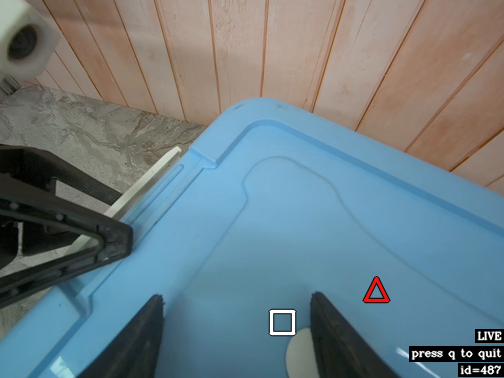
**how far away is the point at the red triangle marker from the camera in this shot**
Around 103 millimeters.

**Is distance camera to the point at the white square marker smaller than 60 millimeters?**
Nope.

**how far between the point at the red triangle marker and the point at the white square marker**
It comes to 46 millimeters.

